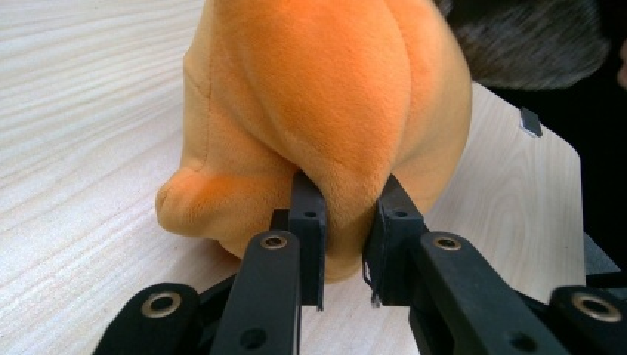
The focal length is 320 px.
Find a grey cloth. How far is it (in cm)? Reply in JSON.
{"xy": [534, 43], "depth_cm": 13.2}
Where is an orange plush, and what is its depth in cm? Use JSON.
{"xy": [327, 80], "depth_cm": 7.7}
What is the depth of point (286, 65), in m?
0.08
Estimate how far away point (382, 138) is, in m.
0.08
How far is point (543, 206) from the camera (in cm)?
26.0
